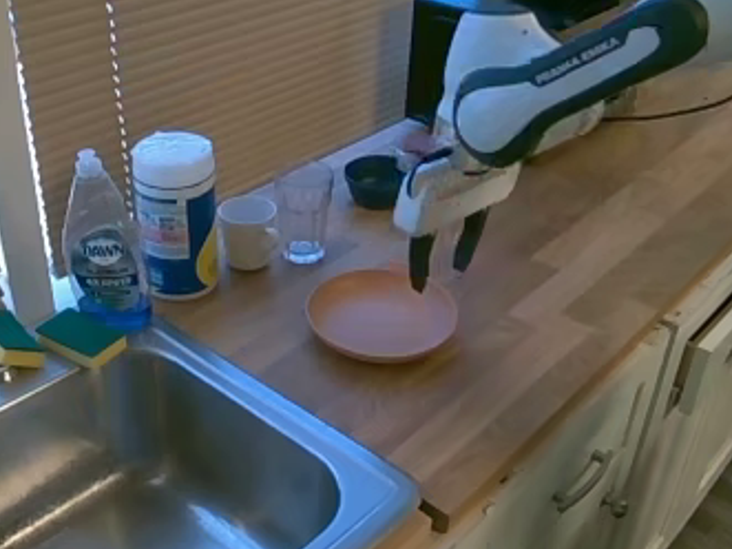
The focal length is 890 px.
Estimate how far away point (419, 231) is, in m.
1.012
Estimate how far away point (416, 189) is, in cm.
98.9
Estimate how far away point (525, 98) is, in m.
0.828
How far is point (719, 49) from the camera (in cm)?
73.5
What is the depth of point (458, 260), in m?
1.148
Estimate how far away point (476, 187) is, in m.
1.058
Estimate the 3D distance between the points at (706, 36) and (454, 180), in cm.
33.5
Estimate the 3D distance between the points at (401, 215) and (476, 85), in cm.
19.8
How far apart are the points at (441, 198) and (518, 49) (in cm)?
18.6
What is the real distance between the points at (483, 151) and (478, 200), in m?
0.216
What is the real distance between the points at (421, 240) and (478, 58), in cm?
22.4
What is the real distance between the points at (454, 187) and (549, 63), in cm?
24.5
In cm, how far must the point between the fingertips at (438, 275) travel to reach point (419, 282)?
5.2
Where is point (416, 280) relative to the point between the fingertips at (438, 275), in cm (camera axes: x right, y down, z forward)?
-3.5, 0.4, -3.8
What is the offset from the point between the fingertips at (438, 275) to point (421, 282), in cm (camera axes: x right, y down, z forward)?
-3.1, 0.6, -4.3
